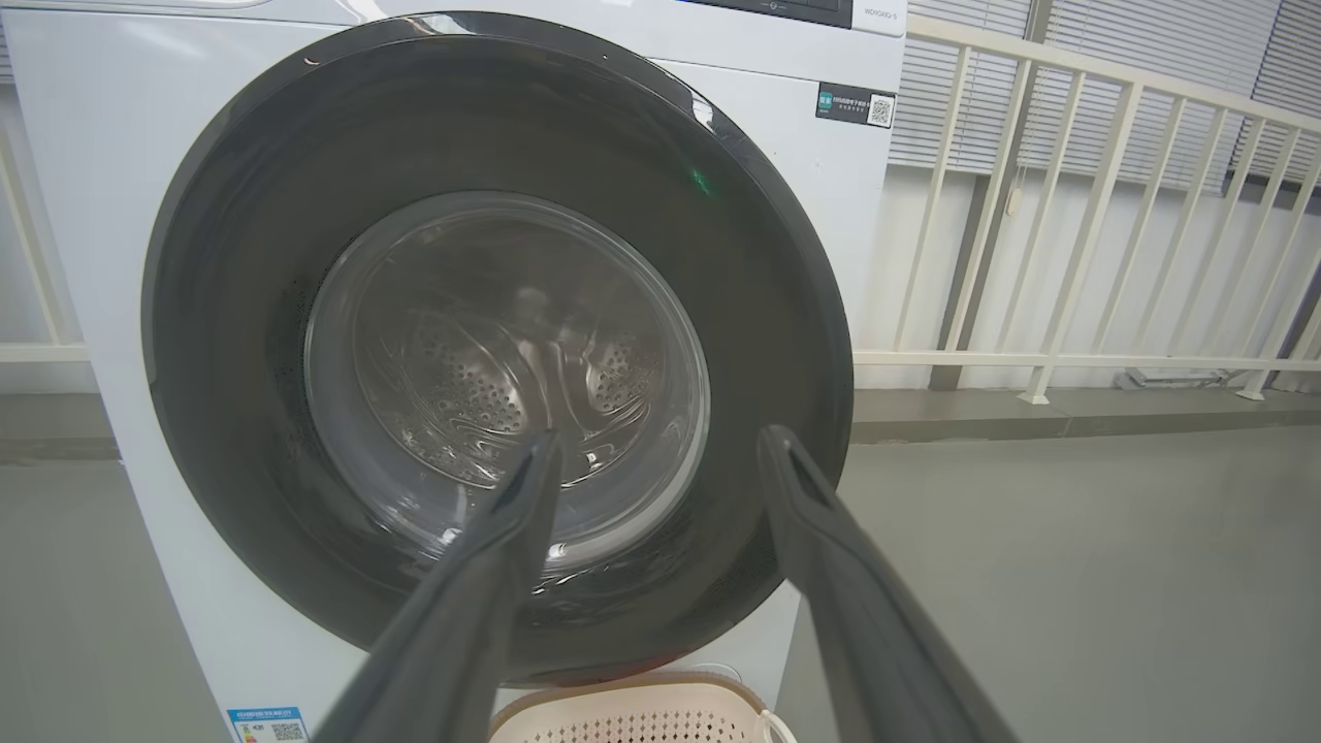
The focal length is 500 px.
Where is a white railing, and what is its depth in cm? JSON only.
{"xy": [1194, 96], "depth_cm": 138.7}
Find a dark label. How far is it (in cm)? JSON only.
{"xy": [850, 104], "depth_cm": 38.1}
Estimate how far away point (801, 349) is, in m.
0.34
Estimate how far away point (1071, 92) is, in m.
1.36
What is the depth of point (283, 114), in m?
0.28
